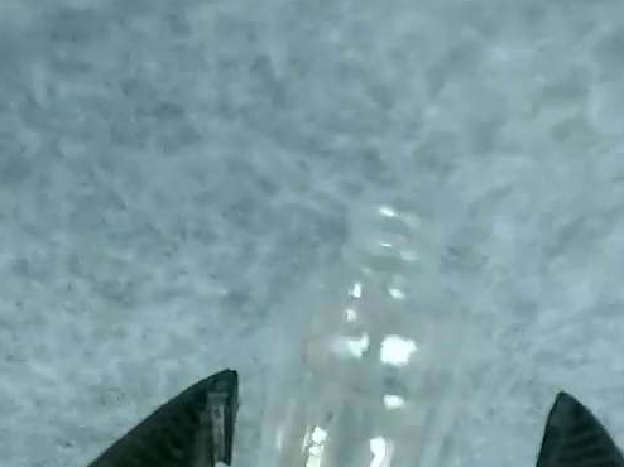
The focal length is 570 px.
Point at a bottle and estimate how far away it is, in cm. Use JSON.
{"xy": [356, 419], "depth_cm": 16.0}
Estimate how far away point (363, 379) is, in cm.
15.4
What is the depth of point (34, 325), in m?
0.153
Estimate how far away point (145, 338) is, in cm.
15.3
